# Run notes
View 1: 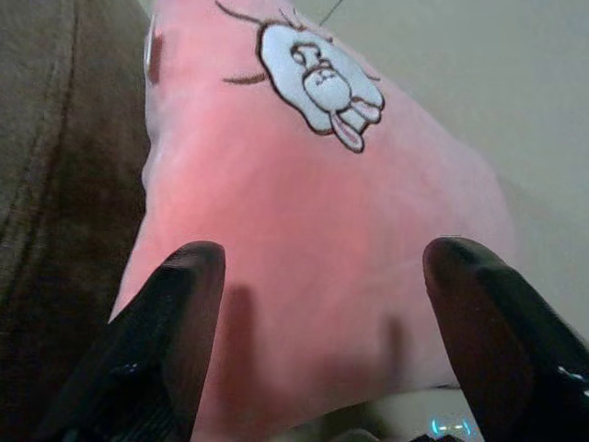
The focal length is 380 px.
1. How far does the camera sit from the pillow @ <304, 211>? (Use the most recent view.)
15.0 centimeters
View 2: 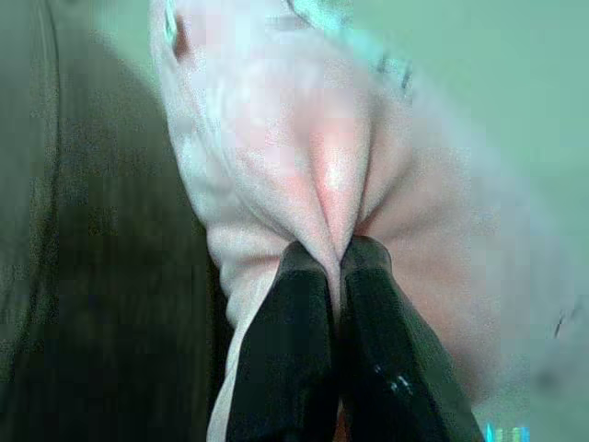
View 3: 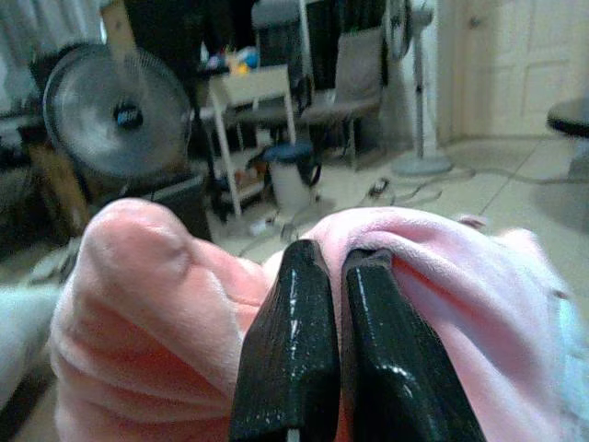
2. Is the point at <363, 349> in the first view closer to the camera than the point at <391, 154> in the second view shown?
No
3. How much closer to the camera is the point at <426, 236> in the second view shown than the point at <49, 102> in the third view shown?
101.1 centimeters
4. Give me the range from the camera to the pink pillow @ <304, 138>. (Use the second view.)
9.8 centimeters
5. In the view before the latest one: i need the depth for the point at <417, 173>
11.8 centimeters
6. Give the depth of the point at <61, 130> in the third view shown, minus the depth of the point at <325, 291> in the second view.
107.3 centimeters
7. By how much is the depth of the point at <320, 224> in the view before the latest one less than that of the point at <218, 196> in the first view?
5.7 centimeters
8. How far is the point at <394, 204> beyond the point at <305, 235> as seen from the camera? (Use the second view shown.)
2.8 centimeters
